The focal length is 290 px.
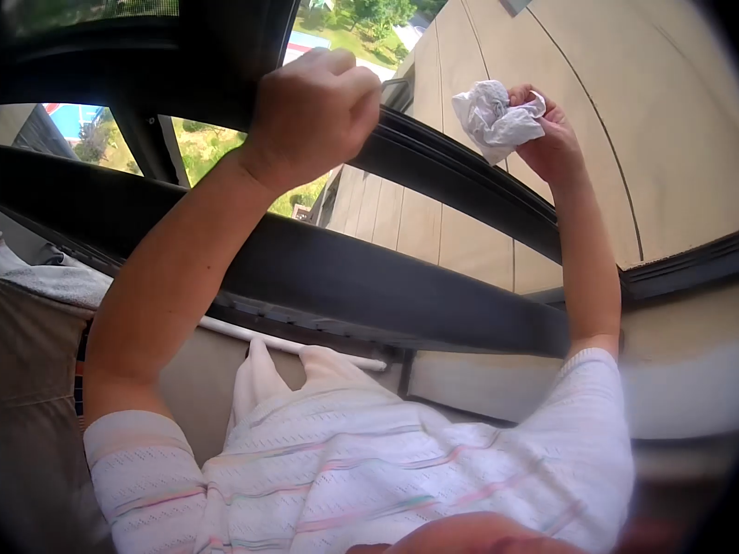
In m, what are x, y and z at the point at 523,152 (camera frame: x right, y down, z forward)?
(0.171, -0.132, 0.256)

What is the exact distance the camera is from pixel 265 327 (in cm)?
107.2

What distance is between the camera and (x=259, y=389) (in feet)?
1.61

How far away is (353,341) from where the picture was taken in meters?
1.25

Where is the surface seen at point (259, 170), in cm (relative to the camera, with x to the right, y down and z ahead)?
(-6.9, -6.8, 16.2)

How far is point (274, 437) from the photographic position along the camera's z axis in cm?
23.0

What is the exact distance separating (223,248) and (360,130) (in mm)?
122

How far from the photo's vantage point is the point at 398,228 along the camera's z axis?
221.3 cm

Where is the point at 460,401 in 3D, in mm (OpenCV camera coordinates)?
(335, 449, 924)

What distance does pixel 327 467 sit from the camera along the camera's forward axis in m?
0.18

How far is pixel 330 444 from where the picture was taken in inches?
8.79

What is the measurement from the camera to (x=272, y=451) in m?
0.21

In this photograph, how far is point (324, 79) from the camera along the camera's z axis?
0.14 m
